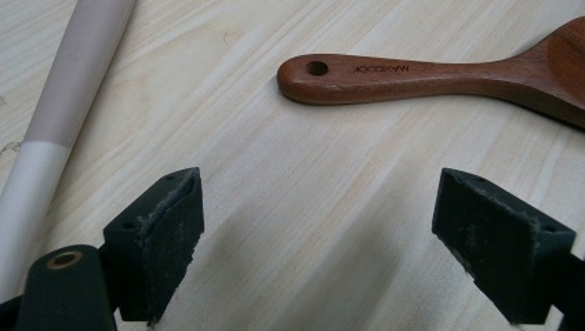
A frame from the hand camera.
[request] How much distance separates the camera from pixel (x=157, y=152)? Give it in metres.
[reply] 0.129m
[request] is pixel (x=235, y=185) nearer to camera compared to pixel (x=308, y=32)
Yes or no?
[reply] yes
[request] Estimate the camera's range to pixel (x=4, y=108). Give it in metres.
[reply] 0.135m
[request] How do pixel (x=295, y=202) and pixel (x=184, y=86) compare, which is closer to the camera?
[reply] pixel (x=295, y=202)
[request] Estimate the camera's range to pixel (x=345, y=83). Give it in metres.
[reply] 0.132m
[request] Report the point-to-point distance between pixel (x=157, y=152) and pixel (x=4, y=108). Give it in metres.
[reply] 0.075m
